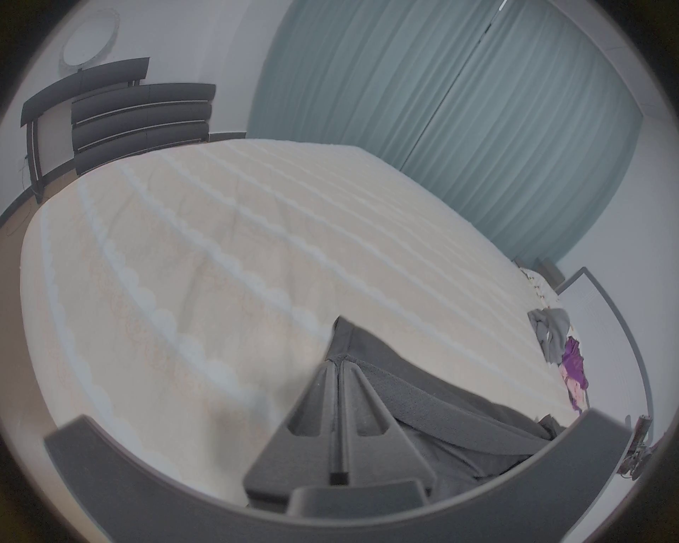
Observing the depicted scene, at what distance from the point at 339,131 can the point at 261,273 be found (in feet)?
5.282

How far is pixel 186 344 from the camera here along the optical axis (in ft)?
0.326

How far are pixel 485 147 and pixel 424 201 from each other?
3.076 feet

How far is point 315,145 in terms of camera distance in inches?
24.72

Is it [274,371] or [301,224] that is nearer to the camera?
[274,371]

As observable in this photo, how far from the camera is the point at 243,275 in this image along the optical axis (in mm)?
156

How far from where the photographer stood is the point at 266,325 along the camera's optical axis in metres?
0.137

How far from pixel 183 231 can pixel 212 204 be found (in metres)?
0.062

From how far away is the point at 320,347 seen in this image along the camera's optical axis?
144 mm

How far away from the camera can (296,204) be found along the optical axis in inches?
10.64

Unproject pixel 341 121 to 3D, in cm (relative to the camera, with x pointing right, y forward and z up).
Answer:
(1.8, 122.9, 122.1)

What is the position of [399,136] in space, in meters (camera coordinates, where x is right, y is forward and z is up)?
(0.456, 1.148, 1.016)

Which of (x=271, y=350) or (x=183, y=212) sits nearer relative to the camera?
(x=271, y=350)

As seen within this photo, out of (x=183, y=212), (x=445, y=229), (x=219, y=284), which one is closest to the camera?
(x=219, y=284)

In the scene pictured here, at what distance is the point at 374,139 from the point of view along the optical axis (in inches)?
48.13

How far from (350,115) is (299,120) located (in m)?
0.482

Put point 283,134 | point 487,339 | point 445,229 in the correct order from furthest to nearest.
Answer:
point 283,134
point 445,229
point 487,339

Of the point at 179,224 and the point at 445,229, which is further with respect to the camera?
the point at 445,229

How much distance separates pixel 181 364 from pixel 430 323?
0.257 m

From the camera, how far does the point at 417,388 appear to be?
0.138 meters

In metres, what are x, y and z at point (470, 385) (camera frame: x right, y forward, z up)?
(0.164, 0.175, -0.142)

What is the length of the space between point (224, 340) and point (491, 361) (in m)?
0.354

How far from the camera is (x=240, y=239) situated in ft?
0.593
